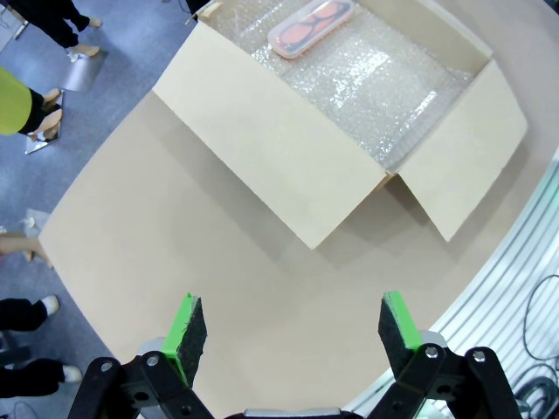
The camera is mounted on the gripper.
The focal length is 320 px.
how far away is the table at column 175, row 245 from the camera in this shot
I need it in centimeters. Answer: 46.4
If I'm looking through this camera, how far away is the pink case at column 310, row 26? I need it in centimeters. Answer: 45.1
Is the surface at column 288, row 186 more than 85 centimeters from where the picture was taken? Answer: No
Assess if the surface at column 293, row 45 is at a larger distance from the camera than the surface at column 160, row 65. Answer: No
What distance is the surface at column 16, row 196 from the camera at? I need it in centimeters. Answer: 153.3
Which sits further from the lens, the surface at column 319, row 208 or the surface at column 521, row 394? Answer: surface at column 521, row 394
